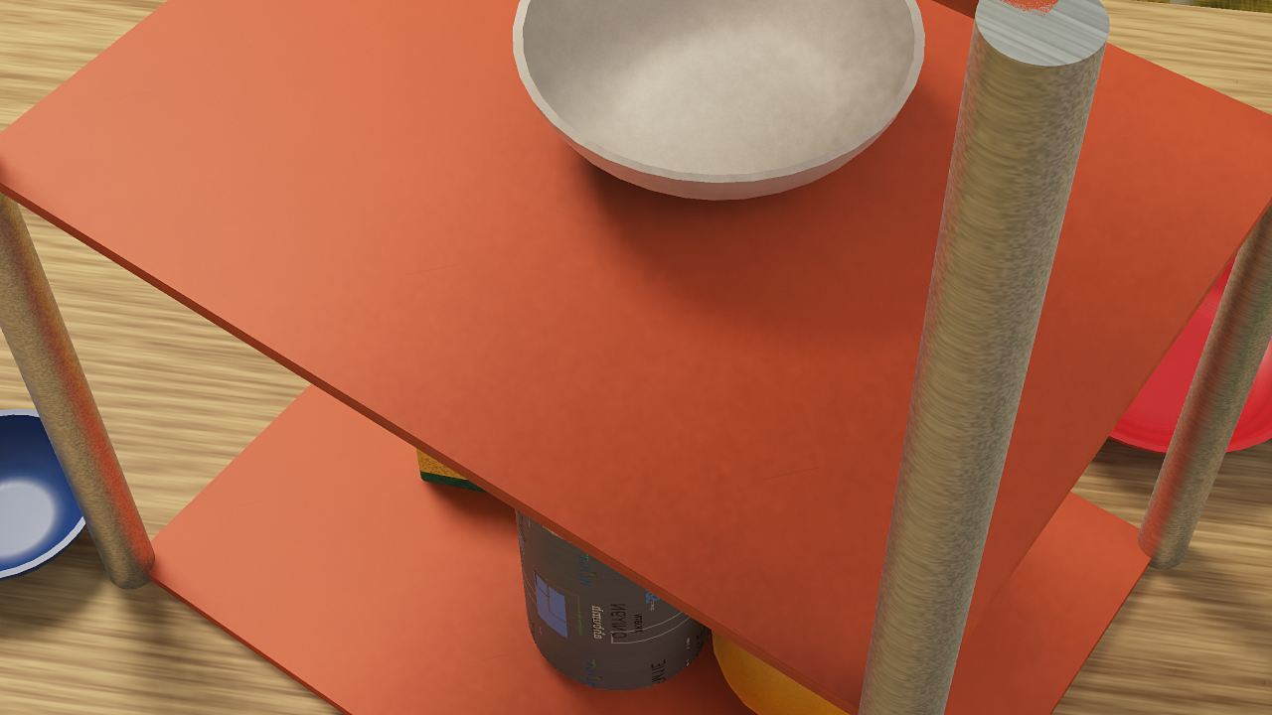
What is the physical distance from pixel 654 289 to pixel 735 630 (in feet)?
0.38

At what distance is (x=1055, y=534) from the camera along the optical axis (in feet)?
2.59

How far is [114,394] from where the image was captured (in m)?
0.84

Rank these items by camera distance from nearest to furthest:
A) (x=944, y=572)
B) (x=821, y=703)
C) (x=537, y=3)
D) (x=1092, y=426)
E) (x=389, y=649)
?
(x=944, y=572), (x=1092, y=426), (x=537, y=3), (x=821, y=703), (x=389, y=649)

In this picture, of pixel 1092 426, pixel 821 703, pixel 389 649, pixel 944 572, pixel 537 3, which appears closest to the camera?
pixel 944 572

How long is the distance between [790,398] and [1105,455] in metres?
0.32

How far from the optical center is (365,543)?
790mm

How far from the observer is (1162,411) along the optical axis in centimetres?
82.8

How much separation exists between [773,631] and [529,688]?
27.0cm

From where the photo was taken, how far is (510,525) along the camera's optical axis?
795 millimetres

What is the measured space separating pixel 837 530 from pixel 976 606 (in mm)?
41

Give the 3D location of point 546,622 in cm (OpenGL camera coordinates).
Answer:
(-3.4, -9.9, -72.5)

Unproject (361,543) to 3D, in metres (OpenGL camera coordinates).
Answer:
(-0.112, -0.076, -0.790)

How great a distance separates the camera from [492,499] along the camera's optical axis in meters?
0.80

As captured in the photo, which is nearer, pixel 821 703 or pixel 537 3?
pixel 537 3

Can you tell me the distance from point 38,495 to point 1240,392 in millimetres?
480

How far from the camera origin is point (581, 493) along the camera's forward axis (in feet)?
1.72

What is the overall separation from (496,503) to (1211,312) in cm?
32.7

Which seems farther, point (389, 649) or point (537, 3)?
point (389, 649)

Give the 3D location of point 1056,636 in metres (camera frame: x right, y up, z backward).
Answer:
(0.165, -0.109, -0.760)

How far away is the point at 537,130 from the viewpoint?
0.61 meters

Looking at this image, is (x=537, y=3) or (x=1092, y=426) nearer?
(x=1092, y=426)

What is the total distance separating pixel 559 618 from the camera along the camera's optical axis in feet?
2.34
